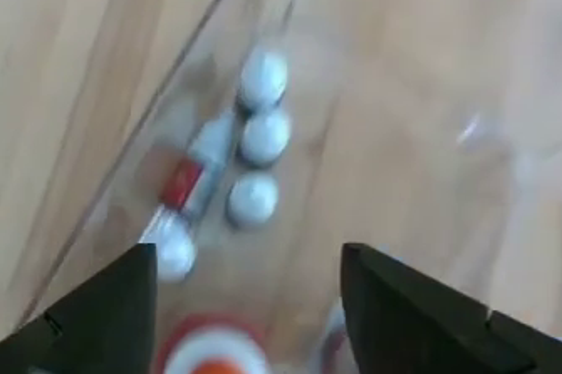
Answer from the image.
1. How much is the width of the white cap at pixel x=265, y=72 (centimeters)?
approximately 1.8 centimeters
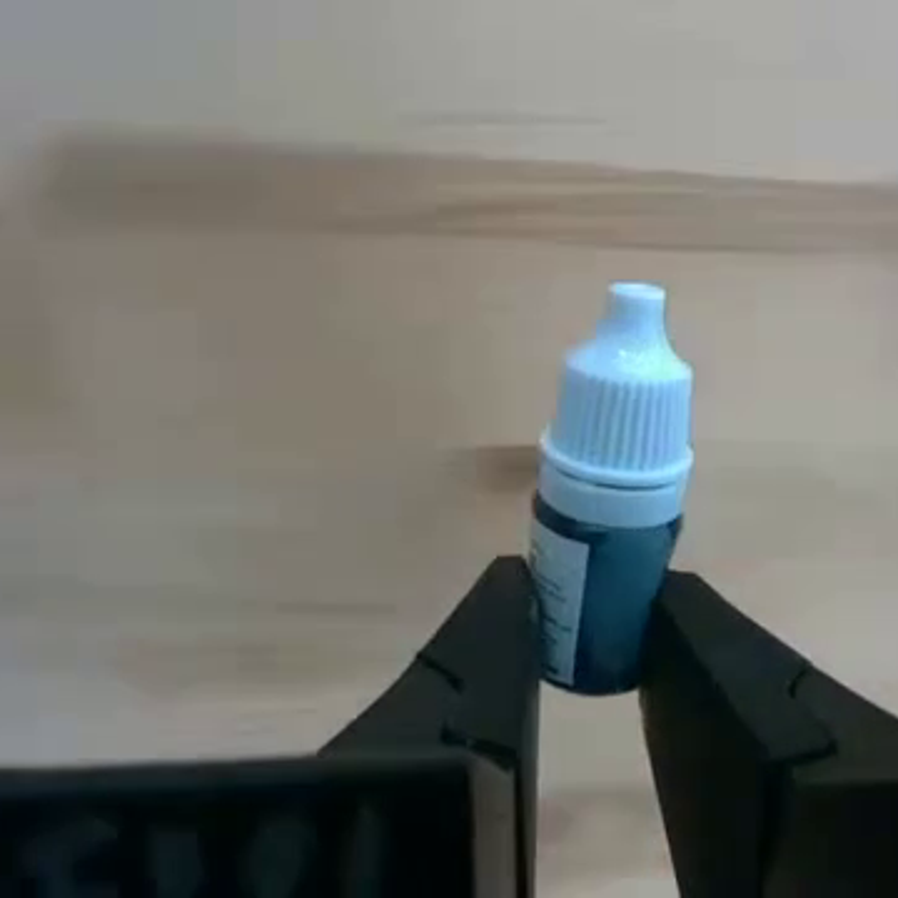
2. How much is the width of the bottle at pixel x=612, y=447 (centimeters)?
approximately 1.6 centimeters
